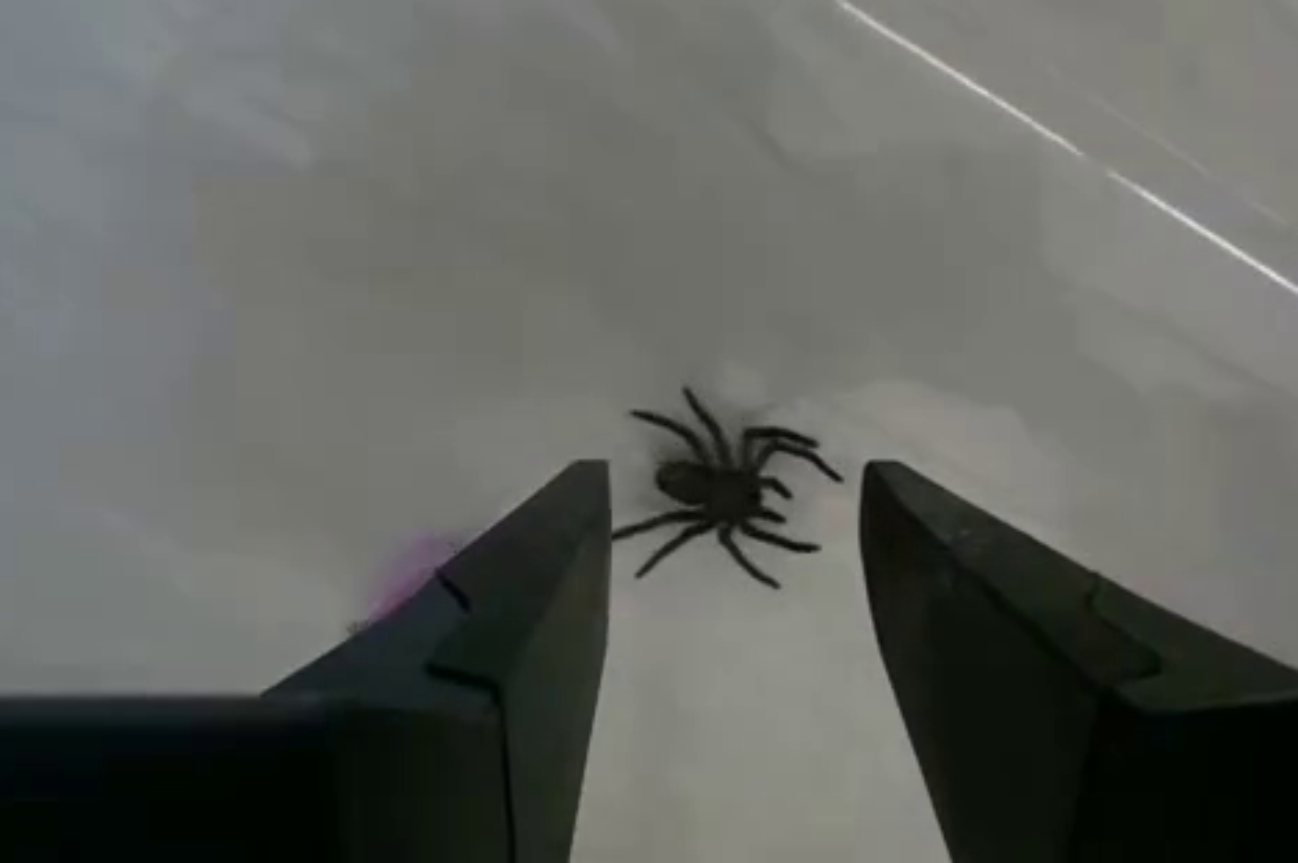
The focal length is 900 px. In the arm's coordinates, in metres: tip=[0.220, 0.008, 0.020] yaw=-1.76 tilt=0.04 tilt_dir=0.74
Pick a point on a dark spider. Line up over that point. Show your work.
Dark spider: at (720, 490)
Going straight down, the gripper lands at: (750, 430)
Offset right in the image ≈ -0.004 m
Offset up in the image ≈ -0.010 m
Image right, in the arm's axes = (cos(yaw), sin(yaw)) = (cos(-1.76), sin(-1.76)) = (-0.188, -0.982)
Image up, in the arm's axes = (-sin(yaw), cos(yaw)) = (0.982, -0.188)
Move = offset right * image right + offset up * image up = -0.004 * (-0.188, -0.982) + (-0.010) * (0.982, -0.188) = (-0.009, 0.006) m
Goal = tip + move = (0.220, 0.008) + (-0.009, 0.006) = (0.211, 0.014) m
Length of the move = sqrt((-0.009)^2 + 0.006^2) = 0.011 m
Already lined up (within 0.02 m)? 0.011 < 0.02, so yes
